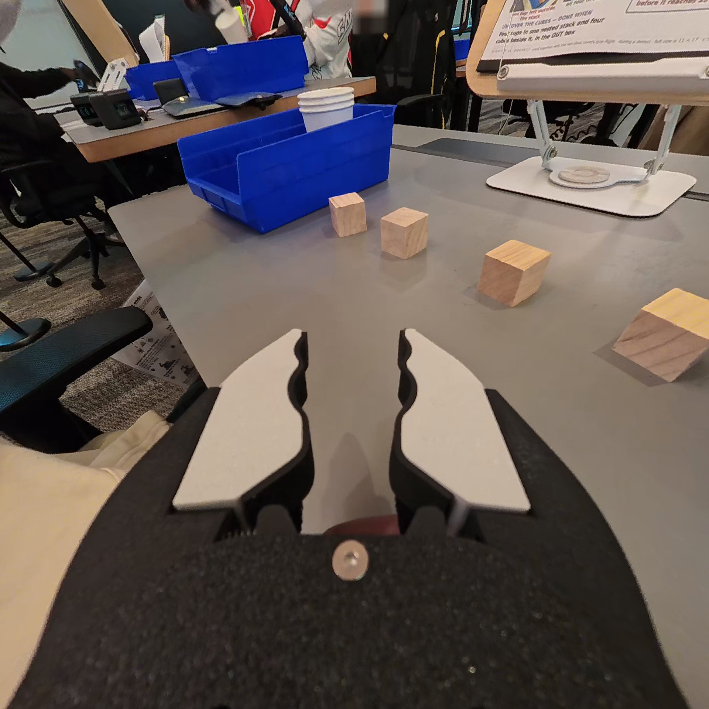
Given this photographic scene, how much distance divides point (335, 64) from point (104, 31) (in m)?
0.676

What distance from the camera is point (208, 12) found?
81.6cm

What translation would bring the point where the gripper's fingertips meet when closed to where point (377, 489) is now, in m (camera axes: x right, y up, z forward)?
(0.014, -0.088, 0.030)

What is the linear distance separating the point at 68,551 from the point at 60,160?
2217 mm

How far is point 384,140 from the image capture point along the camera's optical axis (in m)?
0.483

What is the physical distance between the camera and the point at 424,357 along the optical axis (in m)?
0.106

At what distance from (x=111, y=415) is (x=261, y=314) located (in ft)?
4.142

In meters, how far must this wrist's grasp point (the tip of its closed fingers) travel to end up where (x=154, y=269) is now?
0.379

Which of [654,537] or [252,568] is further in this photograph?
[654,537]

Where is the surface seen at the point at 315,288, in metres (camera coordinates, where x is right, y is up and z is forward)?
(-0.043, 0.072, 0.325)

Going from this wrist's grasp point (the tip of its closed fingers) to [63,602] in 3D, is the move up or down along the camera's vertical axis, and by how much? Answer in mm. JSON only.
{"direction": "down", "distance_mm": 49}

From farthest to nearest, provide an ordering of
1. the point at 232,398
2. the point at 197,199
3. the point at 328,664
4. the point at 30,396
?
the point at 197,199 → the point at 30,396 → the point at 232,398 → the point at 328,664

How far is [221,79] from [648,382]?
102.3cm

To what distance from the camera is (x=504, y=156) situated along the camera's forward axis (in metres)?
0.556

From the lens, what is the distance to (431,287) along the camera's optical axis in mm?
302

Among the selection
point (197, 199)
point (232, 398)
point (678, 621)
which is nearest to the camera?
point (232, 398)

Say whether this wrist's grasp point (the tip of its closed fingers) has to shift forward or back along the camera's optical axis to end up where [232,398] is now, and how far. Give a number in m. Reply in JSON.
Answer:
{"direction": "back", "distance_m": 0.056}

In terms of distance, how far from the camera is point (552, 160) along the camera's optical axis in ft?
1.582

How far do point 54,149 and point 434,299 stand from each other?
220.6 cm

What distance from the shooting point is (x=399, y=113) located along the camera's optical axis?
1.393 meters

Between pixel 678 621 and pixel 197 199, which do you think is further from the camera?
pixel 197 199

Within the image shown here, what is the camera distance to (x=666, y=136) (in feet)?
1.109

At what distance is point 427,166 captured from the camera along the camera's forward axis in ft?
1.855

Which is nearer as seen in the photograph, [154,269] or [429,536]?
[429,536]

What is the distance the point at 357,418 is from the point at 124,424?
51.28 inches

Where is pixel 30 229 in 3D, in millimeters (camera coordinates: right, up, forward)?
(-3047, 1173, 2800)

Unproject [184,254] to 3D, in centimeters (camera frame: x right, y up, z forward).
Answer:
(-23.7, 13.8, 41.4)
